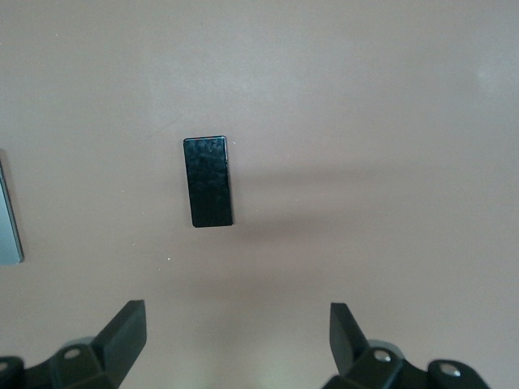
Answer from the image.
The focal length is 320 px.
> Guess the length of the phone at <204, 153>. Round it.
6 in
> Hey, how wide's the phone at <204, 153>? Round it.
3 in
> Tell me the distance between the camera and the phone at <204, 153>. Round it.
21 in
